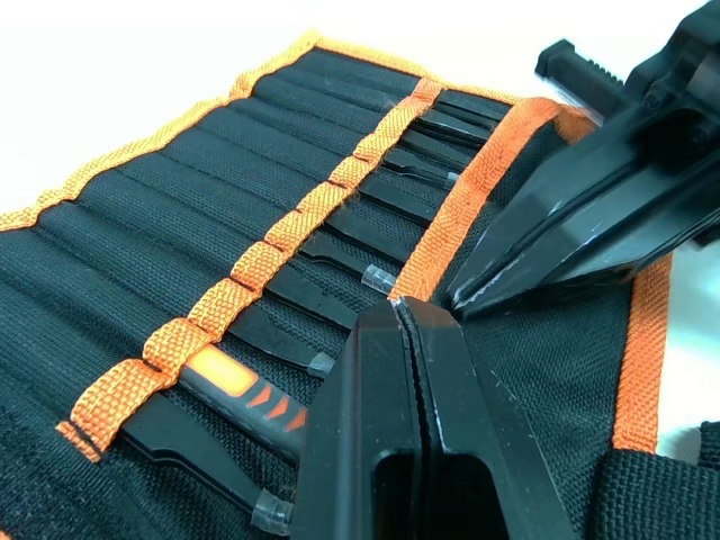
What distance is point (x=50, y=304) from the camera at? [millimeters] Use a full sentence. Measured from the camera, point (x=50, y=304) is 103 millimeters away.
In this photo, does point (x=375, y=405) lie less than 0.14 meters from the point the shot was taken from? yes
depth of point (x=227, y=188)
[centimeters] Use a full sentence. Point (x=227, y=188) is at a depth of 13.4 centimeters.
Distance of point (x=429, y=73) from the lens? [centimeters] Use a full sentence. The distance from the camera to point (x=429, y=73) is 18.2 centimeters.
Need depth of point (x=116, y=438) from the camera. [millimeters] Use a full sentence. From where the picture was taken, point (x=116, y=438) is about 88 millimeters away.
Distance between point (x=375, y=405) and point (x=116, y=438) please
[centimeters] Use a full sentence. Taking depth into account, point (x=375, y=405) and point (x=116, y=438) are 5.9 centimeters apart.
